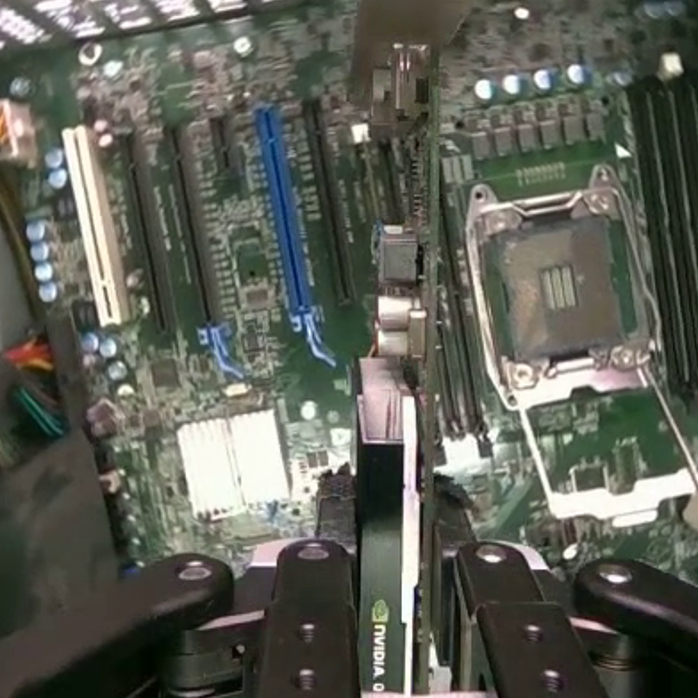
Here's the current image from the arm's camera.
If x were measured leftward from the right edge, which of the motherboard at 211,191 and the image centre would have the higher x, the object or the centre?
the object
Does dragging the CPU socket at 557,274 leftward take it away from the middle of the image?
no
